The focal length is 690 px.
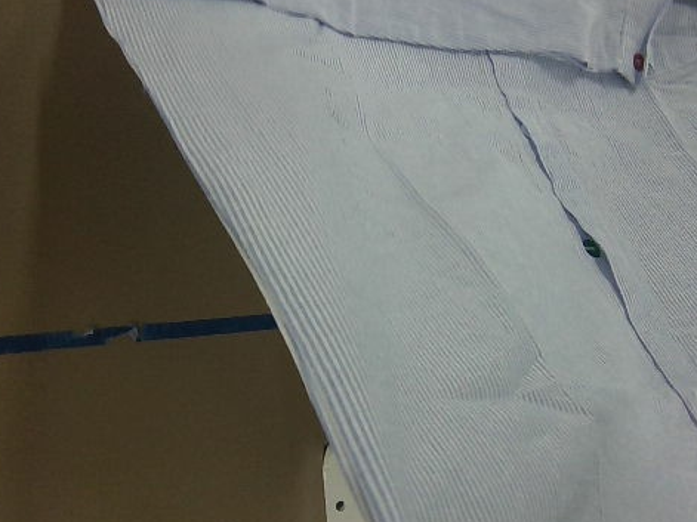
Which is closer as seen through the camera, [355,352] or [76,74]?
[355,352]

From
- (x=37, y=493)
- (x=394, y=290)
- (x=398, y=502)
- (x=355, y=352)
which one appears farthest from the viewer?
(x=37, y=493)

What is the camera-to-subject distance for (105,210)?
0.40 m

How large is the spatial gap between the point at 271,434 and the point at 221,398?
0.130 ft

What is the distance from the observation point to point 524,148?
1.279ft

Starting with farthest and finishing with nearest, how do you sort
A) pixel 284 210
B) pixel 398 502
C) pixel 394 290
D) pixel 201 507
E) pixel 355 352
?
pixel 201 507
pixel 394 290
pixel 284 210
pixel 355 352
pixel 398 502

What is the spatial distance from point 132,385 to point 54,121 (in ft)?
0.52

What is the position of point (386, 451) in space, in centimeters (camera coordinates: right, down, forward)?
(1.2, 6.0, 21.6)

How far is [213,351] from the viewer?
42.2 cm

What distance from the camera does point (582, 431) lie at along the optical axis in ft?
1.00

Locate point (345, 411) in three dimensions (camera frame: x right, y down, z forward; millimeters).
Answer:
(-1, 47, 217)

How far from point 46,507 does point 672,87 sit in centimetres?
50.1

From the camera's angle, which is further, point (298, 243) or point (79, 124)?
point (79, 124)

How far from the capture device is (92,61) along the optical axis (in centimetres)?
39.8

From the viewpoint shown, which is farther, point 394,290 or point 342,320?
point 394,290

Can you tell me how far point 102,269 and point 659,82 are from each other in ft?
1.33

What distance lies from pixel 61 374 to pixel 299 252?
8.43 inches

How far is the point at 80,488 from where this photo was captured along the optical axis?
0.40 m

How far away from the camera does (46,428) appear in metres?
0.39

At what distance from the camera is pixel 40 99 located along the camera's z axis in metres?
0.39

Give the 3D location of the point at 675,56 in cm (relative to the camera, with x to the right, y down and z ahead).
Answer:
(24.7, -15.4, 51.4)

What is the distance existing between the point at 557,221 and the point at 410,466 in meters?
0.20

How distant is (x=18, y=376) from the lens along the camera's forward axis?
15.15 inches
